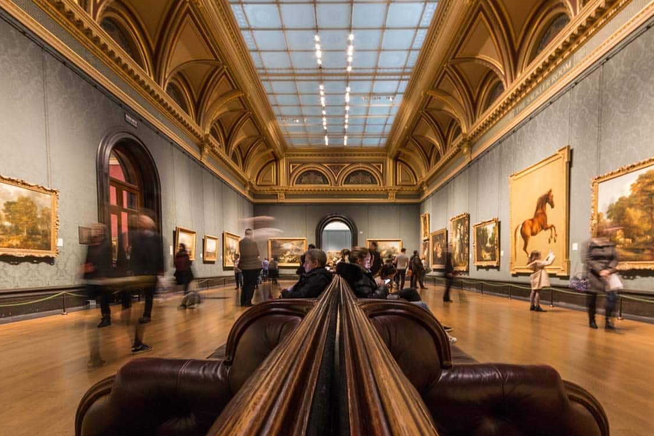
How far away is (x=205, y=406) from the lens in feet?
4.14

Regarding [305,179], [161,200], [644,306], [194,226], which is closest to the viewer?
[644,306]

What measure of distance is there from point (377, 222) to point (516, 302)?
13.2 meters

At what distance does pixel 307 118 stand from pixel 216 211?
6928mm

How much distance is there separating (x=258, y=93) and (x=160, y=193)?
6534 mm

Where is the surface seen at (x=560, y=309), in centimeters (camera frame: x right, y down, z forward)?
(528, 205, 693)

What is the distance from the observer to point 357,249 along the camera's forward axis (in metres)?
5.18

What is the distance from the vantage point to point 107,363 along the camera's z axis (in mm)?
3165

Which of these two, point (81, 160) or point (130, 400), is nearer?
point (130, 400)

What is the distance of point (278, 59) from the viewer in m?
12.0

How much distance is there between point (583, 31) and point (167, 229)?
11.9 metres

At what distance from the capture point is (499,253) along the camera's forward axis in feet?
33.2

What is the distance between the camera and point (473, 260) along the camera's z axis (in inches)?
479

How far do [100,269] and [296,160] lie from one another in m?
18.2

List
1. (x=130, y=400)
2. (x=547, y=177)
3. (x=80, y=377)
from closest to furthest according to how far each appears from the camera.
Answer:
(x=130, y=400), (x=80, y=377), (x=547, y=177)

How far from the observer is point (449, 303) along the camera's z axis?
26.4 feet

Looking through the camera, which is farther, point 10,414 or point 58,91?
point 58,91

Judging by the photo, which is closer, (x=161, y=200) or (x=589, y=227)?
(x=589, y=227)

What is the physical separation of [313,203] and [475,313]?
1572 centimetres

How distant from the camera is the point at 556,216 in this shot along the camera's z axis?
7.40 m

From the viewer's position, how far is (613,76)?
5934 millimetres

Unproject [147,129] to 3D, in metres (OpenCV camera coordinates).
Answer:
(-5.29, -2.59, 9.03)

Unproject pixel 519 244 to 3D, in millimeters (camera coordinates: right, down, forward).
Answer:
(5602, 762, 8935)
